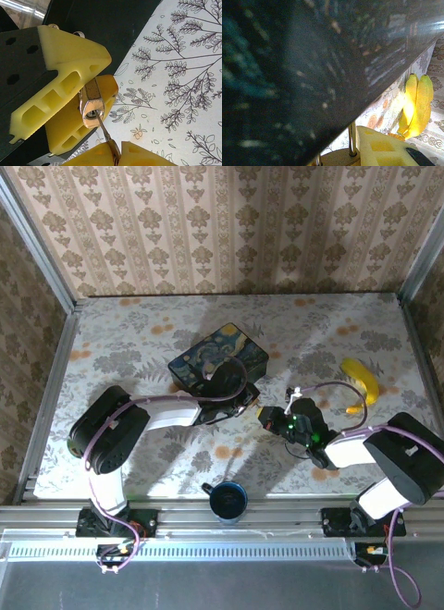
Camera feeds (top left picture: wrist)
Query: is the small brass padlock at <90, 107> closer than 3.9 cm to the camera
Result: nope
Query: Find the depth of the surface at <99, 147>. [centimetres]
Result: 8.4 cm
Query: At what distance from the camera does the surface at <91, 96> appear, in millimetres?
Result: 91 mm
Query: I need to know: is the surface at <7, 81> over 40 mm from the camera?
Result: yep
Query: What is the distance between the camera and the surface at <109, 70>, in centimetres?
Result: 18.4 cm
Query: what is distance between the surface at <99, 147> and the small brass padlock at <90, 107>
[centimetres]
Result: 2.1 cm
